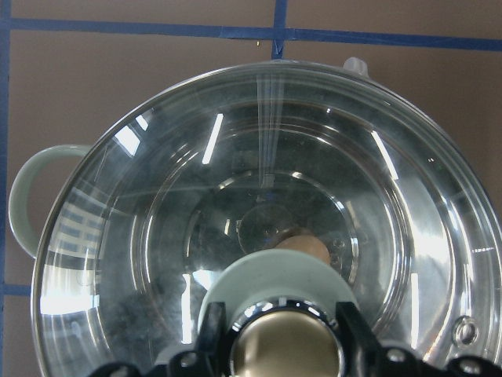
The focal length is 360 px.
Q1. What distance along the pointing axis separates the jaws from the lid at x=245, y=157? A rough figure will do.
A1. Around 0.11m to go.

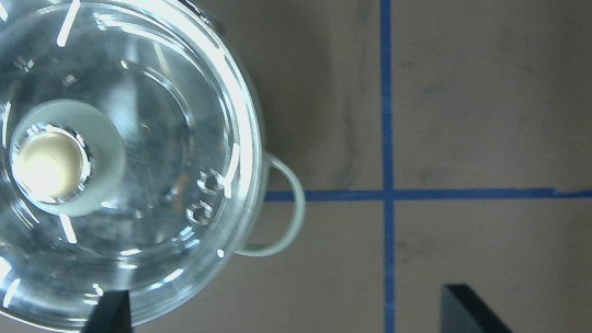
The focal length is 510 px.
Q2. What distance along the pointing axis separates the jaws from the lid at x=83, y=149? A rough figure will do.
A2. Around 0.14m to go.

